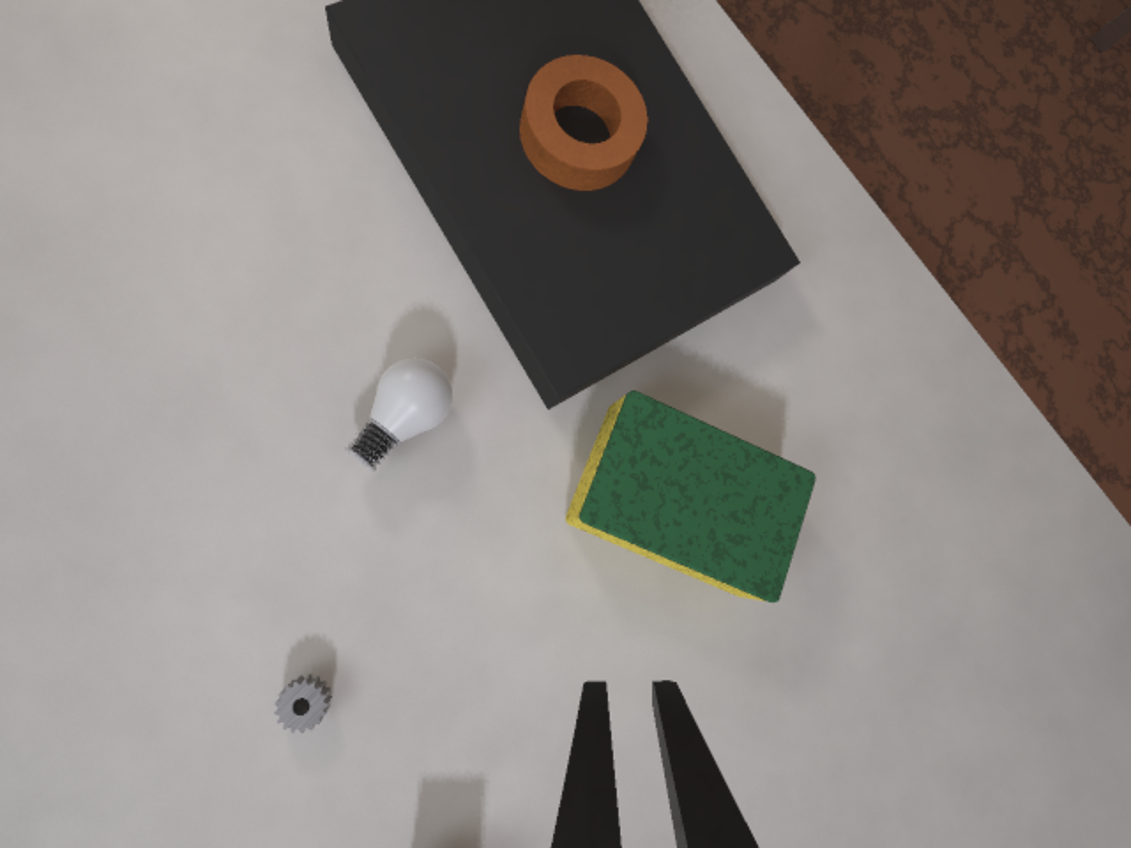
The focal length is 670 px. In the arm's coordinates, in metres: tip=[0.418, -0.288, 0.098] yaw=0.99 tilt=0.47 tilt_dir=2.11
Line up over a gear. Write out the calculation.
Gear: at (297, 712)
Going straight down, the gripper lands at: (506, 602)
Offset right in the picture ≈ -0.085 m
Offset up in the picture ≈ -0.040 m
Picture right, in the arm's axes = (cos(yaw), sin(yaw)) = (cos(0.99), sin(0.99)) = (0.549, 0.836)
Picture up, in the arm's axes = (-sin(yaw), cos(yaw)) = (-0.836, 0.549)
Move = offset right × picture right + offset up × picture up = -0.085 × (0.549, 0.836) + (-0.040) × (-0.836, 0.549) = (-0.013, -0.093) m
New position = tip + move = (0.418, -0.288) + (-0.013, -0.093) = (0.405, -0.381) m
Distance to move = √((-0.013)² + (-0.093)²) = 0.094 m
Lined up before moving (within 0.02 m)? 0.094 ≥ 0.02, so no
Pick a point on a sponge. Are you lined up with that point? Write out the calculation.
Sponge: at (693, 497)
Going straight down, the gripper lands at: (506, 602)
Offset right in the picture ≈ 0.079 m
Offset up in the picture ≈ 0.046 m
Picture right, in the arm's axes = (cos(yaw), sin(yaw)) = (cos(0.99), sin(0.99)) = (0.549, 0.836)
Picture up, in the arm's axes = (-sin(yaw), cos(yaw)) = (-0.836, 0.549)
Move = offset right × picture right + offset up × picture up = 0.079 × (0.549, 0.836) + 0.046 × (-0.836, 0.549) = (0.005, 0.091) m
New position = tip + move = (0.418, -0.288) + (0.005, 0.091) = (0.423, -0.197) m
Distance to move = √(0.005² + 0.091²) = 0.091 m
Lined up (within 0.02 m)? 0.091 ≥ 0.02, so no
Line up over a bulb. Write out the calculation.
Bulb: at (403, 408)
Going straight down, the gripper lands at: (506, 602)
Offset right in the picture ≈ -0.047 m
Offset up in the picture ≈ 0.083 m
Picture right, in the arm's axes = (cos(yaw), sin(yaw)) = (cos(0.99), sin(0.99)) = (0.549, 0.836)
Picture up, in the arm's axes = (-sin(yaw), cos(yaw)) = (-0.836, 0.549)
Move = offset right × picture right + offset up × picture up = -0.047 × (0.549, 0.836) + 0.083 × (-0.836, 0.549) = (-0.095, 0.006) m
New position = tip + move = (0.418, -0.288) + (-0.095, 0.006) = (0.323, -0.282) m
Distance to move = √((-0.095)² + 0.006²) = 0.095 m
Lined up before moving (within 0.02 m)? 0.095 ≥ 0.02, so no
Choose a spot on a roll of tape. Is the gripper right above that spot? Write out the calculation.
Roll of tape: at (596, 96)
Going straight down, the gripper lands at: (506, 602)
Offset right in the picture ≈ 0.037 m
Offset up in the picture ≈ 0.235 m
Picture right, in the arm's axes = (cos(yaw), sin(yaw)) = (cos(0.99), sin(0.99)) = (0.549, 0.836)
Picture up, in the arm's axes = (-sin(yaw), cos(yaw)) = (-0.836, 0.549)
Move = offset right × picture right + offset up × picture up = 0.037 × (0.549, 0.836) + 0.235 × (-0.836, 0.549) = (-0.176, 0.160) m
New position = tip + move = (0.418, -0.288) + (-0.176, 0.160) = (0.242, -0.128) m
Distance to move = √((-0.176)² + 0.160²) = 0.238 m
Lined up (within 0.02 m)? 0.238 ≥ 0.02, so no
